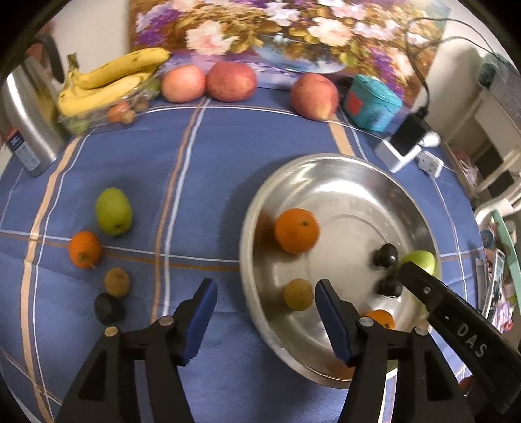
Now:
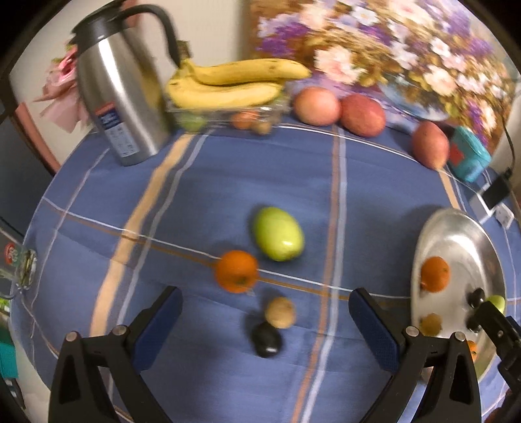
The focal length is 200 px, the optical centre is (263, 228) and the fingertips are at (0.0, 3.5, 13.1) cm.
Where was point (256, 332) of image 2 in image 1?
[97, 302]
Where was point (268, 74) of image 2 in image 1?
[131, 66]
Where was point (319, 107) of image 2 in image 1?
[181, 84]
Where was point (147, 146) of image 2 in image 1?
[48, 156]
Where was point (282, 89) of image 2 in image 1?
[148, 77]
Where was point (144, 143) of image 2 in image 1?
[45, 155]
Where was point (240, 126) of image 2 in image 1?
[113, 120]
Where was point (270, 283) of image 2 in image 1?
[112, 257]
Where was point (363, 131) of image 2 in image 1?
[228, 97]
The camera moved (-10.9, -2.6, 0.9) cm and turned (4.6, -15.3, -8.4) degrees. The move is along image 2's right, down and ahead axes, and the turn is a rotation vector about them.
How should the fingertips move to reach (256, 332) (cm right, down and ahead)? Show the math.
In image 1: (97, 302)
Lens distortion: too large to triangulate
Depth by eye ≈ 13.7 cm
Right of the camera ≈ -0.6 cm
Down from the camera ≈ 7.8 cm
Offset = (right, down, depth) - fingertips = (-0.6, 7.8, 13.7) - (0.0, 3.5, 13.1) = (-0.6, 4.3, 0.6) cm
Is that point where the fingertips would close? no
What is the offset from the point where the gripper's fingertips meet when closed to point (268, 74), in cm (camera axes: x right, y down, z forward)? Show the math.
In image 1: (131, 66)
Lens distortion: too large to triangulate
Depth by eye ≈ 21.6 cm
Right of the camera ≈ 0.6 cm
Down from the camera ≈ -21.4 cm
Offset = (right, down, depth) - fingertips = (0.6, -21.4, 21.6) - (0.0, 3.5, 13.1) = (0.6, -24.9, 8.5) cm
Is that point where the fingertips would close? no
